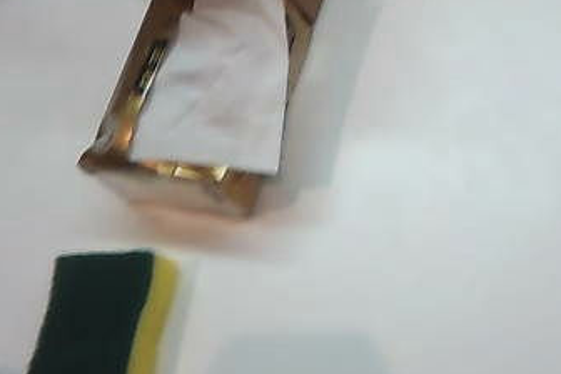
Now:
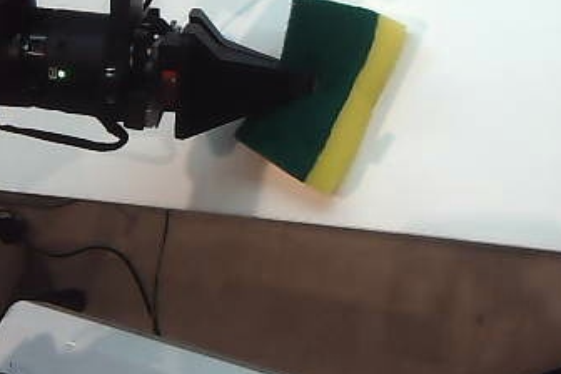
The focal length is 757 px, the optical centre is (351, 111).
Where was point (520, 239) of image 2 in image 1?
out of view
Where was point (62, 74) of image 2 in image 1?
moved
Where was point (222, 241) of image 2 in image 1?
out of view
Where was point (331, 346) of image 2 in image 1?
out of view
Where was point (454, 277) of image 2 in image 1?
out of view
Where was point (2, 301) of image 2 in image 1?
out of view
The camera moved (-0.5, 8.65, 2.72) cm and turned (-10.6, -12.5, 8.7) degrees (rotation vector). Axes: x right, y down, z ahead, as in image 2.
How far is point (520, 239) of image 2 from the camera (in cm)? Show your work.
In image 1: out of view, so can't triangulate
Depth by eye ≈ 35.6 cm
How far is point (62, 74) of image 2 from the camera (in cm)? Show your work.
In image 1: it moved, so can't triangulate
Depth by eye ≈ 39.4 cm
